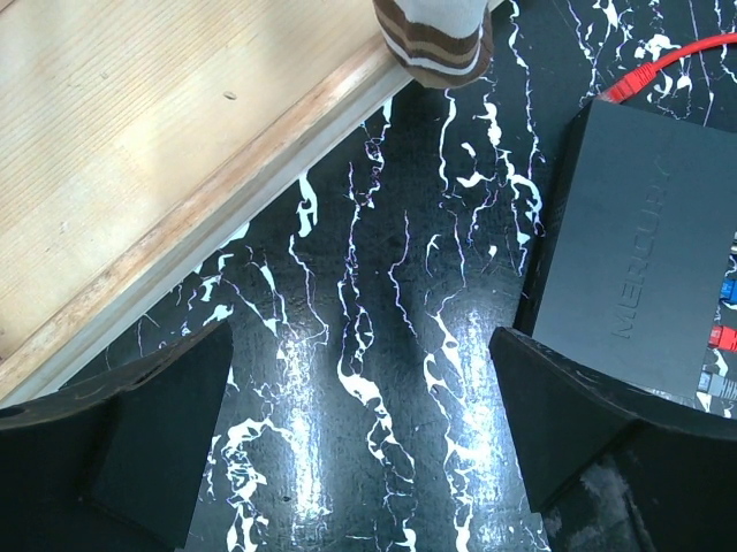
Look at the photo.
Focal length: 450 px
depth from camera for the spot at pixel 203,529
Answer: Looks like 284 millimetres.
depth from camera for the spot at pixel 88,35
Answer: Looks like 301 millimetres.
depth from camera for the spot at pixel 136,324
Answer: Looks like 293 millimetres.
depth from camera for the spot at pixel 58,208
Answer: Looks like 294 millimetres.
